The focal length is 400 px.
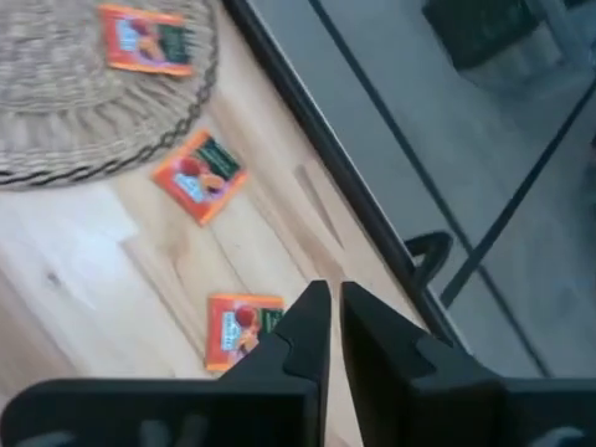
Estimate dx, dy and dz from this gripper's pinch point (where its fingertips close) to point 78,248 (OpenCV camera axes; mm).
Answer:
(-179, 0, 201)

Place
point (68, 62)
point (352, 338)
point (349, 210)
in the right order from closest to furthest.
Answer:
point (352, 338) < point (68, 62) < point (349, 210)

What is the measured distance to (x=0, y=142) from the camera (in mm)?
293

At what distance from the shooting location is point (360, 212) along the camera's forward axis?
484 millimetres

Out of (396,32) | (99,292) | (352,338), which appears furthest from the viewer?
(396,32)

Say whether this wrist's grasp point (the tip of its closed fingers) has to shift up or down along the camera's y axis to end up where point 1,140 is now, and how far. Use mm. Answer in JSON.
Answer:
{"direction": "up", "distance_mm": 80}

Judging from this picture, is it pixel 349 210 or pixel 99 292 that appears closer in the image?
pixel 99 292

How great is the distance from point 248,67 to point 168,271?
0.823 ft

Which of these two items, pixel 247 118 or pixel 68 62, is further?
pixel 247 118

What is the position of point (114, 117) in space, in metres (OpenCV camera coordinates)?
(-0.158, -0.092, 0.349)

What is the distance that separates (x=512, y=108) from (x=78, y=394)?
3.38m

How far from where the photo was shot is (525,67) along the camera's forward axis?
2.86 m

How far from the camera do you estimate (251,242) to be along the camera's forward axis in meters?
0.40

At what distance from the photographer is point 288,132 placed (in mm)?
464

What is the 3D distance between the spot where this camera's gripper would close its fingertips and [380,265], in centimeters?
39.1

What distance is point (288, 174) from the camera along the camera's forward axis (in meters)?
0.45

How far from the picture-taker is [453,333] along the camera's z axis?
501 millimetres

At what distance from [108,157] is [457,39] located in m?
2.75

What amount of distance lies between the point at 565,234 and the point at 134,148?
3.23 m

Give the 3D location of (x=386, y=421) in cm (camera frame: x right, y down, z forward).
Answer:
(1.5, 3.4, 6.8)

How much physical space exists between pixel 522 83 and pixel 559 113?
66.3cm

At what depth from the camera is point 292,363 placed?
63 mm

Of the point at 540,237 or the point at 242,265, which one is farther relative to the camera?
the point at 540,237

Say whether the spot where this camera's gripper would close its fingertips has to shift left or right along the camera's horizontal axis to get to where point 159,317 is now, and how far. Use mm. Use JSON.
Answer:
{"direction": "left", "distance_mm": 124}

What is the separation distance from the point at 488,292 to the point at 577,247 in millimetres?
1279

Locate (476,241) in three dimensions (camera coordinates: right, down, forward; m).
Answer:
(0.973, 0.099, 2.205)

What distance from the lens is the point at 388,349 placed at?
68 mm
